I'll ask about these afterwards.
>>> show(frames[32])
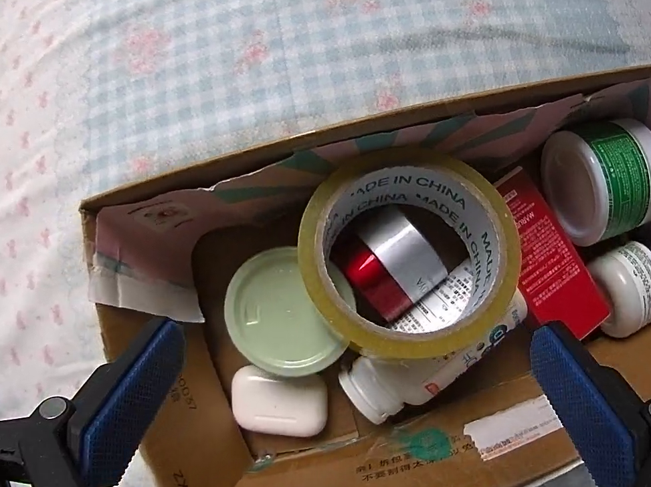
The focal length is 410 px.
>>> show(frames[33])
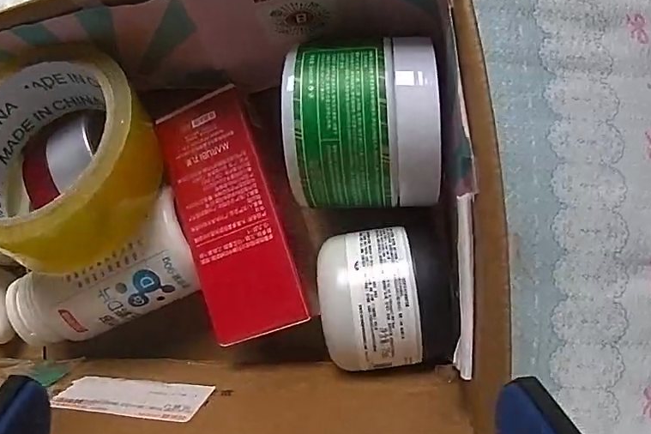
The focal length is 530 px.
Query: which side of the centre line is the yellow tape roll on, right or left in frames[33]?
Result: left
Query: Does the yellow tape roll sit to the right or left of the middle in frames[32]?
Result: right
